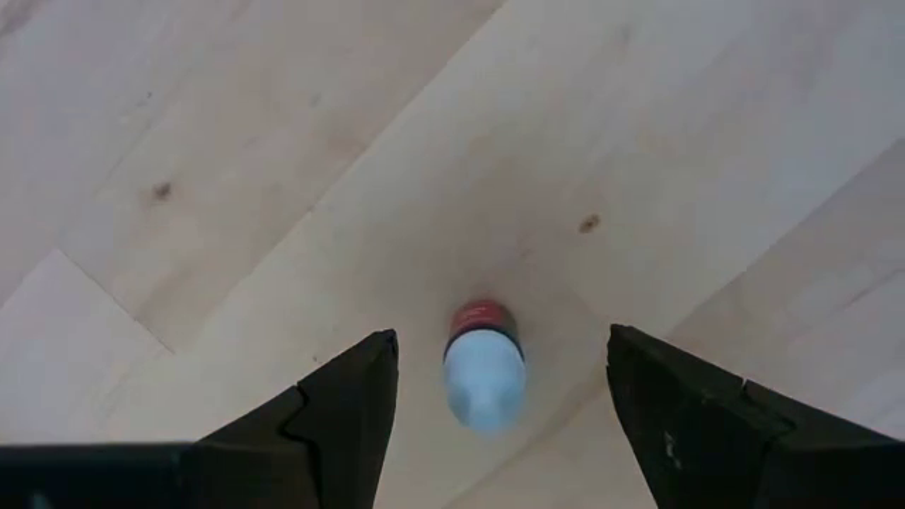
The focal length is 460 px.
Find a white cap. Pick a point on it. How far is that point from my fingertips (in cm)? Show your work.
Where the fingertips would meet: at (498, 339), depth ~ 11.0 cm
White cap: at (485, 369), depth ~ 10.4 cm
Forward = object depth - fingertip depth = 10.4 - 11.0 = -0.6 cm
Right of the fingertips ~ -0.3 cm
Down from the fingertips ~ 0.6 cm
Total distance = sqrt(forward**2 + right**2 + down**2) = sqrt((-0.6)**2 + (-0.3)**2 + 0.6**2) = 0.9 cm
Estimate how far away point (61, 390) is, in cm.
14.9
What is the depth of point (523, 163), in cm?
12.7
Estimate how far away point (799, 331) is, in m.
0.130
